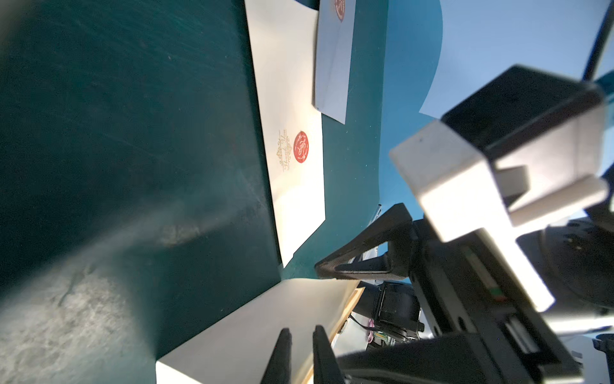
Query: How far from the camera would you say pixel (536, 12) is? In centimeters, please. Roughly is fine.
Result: I'd estimate 36 cm.
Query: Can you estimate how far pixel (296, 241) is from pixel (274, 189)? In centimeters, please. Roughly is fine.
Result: Estimated: 8 cm.
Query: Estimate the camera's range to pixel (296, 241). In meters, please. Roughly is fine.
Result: Somewhere near 0.25 m.
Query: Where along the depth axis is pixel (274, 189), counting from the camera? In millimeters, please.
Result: Pixel (274, 189) sits about 199 mm away.
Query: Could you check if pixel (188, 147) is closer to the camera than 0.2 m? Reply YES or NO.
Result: YES
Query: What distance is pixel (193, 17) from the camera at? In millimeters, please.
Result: Roughly 117 mm from the viewpoint.
